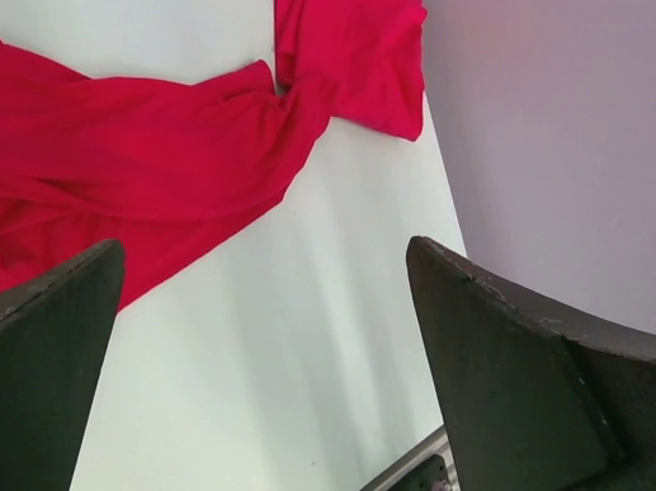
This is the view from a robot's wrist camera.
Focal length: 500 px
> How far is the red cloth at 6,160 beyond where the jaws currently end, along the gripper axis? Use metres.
Around 0.19 m to go.
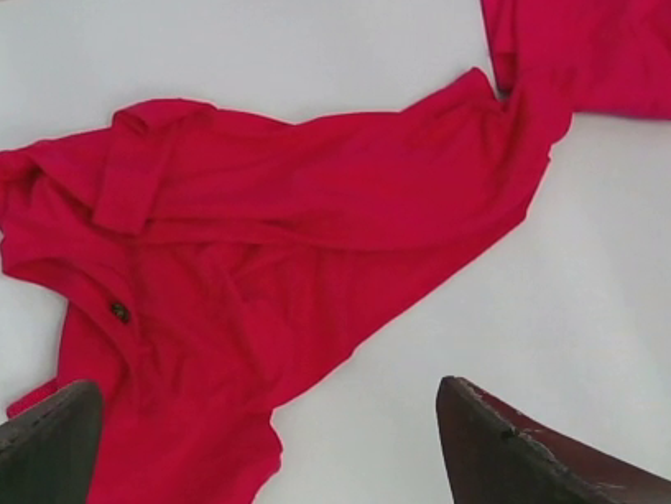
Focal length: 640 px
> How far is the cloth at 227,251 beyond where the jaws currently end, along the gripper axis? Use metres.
Around 0.31 m to go.
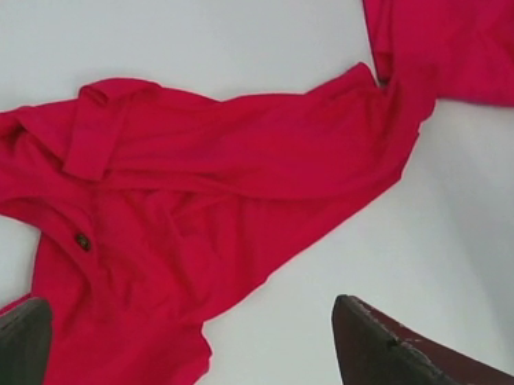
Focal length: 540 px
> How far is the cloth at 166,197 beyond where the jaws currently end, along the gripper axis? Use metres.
Around 0.32 m to go.
